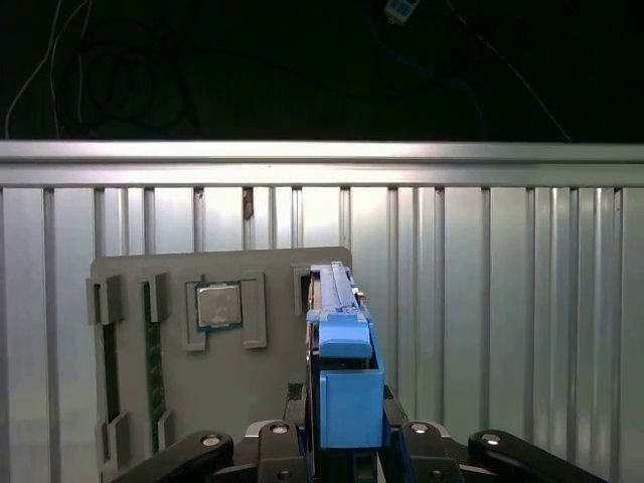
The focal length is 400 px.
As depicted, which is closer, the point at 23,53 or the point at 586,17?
the point at 23,53

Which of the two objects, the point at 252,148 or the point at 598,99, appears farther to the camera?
the point at 598,99

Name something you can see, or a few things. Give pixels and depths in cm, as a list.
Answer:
- disk (342, 352): 12.1 cm
- grey holder tray (273, 393): 31.7 cm

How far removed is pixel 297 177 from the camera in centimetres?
32.3

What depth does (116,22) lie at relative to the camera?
3.537ft

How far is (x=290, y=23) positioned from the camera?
1.097m

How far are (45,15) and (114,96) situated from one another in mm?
280

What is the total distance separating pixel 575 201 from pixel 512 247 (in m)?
0.069

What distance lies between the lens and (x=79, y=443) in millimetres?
318

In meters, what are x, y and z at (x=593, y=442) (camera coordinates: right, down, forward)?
(0.236, 0.170, 0.342)

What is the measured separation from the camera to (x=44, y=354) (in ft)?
1.029

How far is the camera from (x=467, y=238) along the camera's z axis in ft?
1.094

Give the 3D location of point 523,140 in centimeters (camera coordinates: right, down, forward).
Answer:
(59.5, -31.5, 116.7)

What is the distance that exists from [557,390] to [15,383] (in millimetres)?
448

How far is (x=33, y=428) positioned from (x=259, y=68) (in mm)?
1013

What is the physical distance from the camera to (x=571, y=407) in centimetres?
34.1

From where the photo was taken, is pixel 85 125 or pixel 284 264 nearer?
pixel 284 264

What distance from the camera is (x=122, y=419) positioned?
30.2 cm
